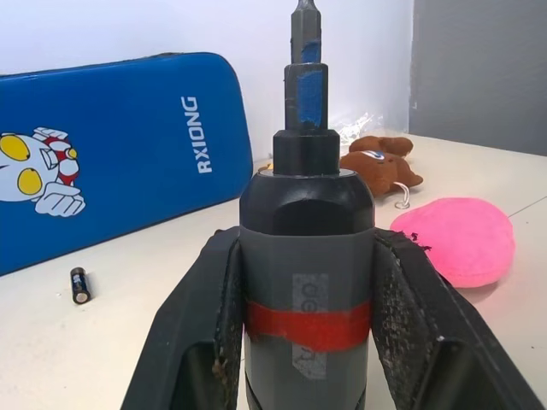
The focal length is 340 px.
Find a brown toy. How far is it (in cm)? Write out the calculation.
Pixel: (402, 145)
Endpoints: (354, 142), (411, 148)
Apparent size = √((411 - 354)² + (148 - 142)²) = 57 px
Actual size ≈ 8.9 cm
Depth = focal length · actual size / apparent size = 340 · 8.9 / 57 = 53.1 cm
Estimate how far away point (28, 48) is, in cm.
43.1
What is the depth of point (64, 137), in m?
0.358
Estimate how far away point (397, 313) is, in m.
0.070
